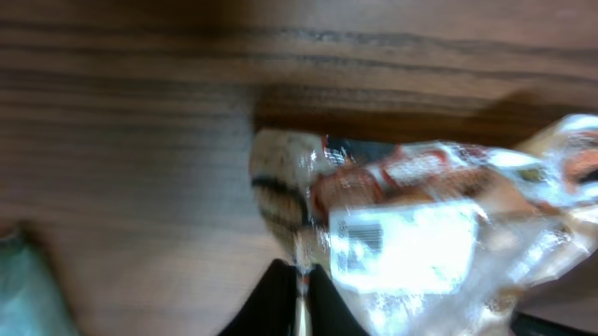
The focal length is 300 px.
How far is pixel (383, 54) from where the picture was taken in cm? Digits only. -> 9.5
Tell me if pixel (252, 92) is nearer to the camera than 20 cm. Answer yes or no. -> yes
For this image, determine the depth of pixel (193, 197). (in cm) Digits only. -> 12.0
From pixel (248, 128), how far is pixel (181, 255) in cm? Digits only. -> 7.3
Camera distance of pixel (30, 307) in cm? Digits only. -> 11.8
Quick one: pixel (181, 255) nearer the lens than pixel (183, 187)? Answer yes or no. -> no
